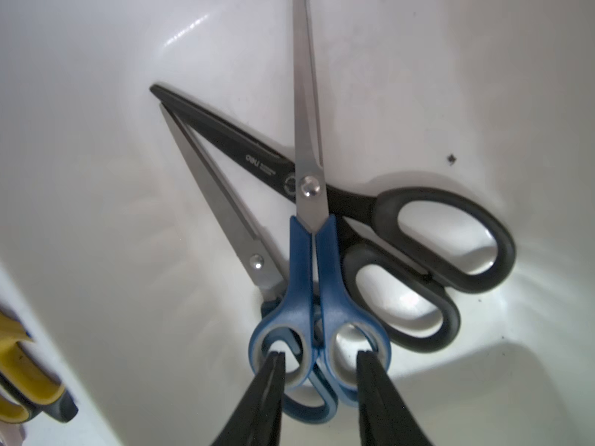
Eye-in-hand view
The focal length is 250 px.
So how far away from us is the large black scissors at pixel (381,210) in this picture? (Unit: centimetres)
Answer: About 11.2 cm.
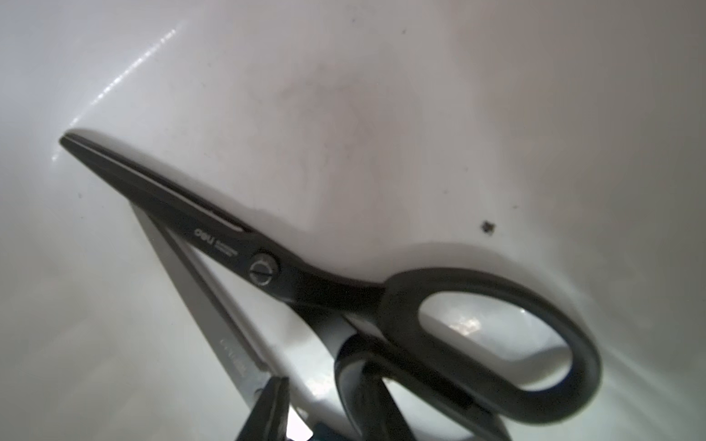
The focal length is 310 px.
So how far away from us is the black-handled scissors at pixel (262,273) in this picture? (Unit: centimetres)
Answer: About 9.6 cm.
